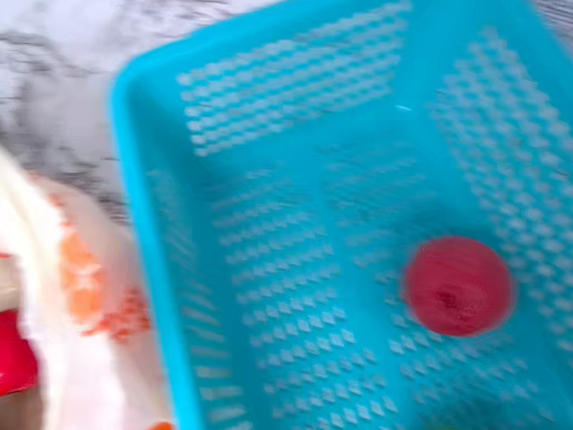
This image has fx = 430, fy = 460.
Query: Quick one: depth of the red apple near (458, 286) in centimeters? Answer in JSON.
Result: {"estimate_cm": 28.5}
Query: In this picture, how far from the camera is the spot at pixel (243, 115) in centimeters? Answer in JSON.
Result: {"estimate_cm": 33.4}
Query: What's the camera depth reading for the spot at pixel (395, 229) in centimeters? Answer in JSON.
Result: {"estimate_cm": 34.8}
Query: Let me know the depth of the spot at pixel (411, 133). [centimeters] Answer in JSON.
Result: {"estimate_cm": 37.8}
Query: Would the spot at pixel (62, 48) be more than 20 cm from the camera in this shot? Answer in JSON.
Result: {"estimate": true}
Query: Need depth of the spot at pixel (29, 380) from the camera. [centimeters] Answer in JSON.
Result: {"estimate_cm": 26.0}
